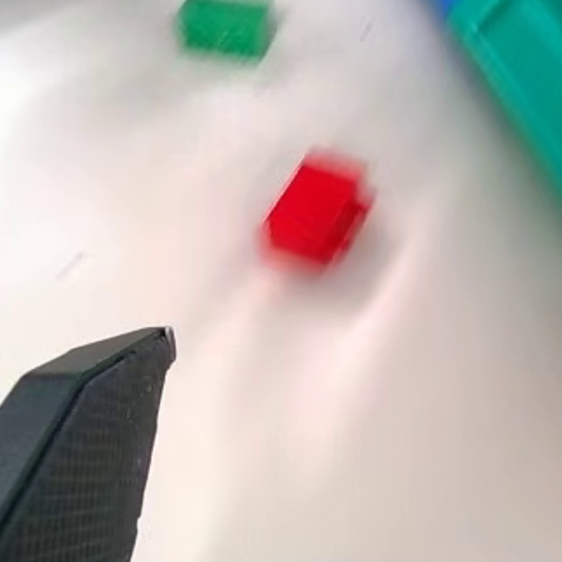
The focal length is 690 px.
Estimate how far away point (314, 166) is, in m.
0.210
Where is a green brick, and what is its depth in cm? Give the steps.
Position in the image: (220, 21)
Edge pixels: (177, 17), (272, 29)
Size in pixels = √((272 − 177)² + (29 − 17)²) = 96 px
Real size ≈ 3.5 cm
Depth = focal length × real size ÷ size in pixels = 690 × 3.5 ÷ 96 = 25.2 cm
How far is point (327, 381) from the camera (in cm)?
19.1
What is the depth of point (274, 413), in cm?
18.5
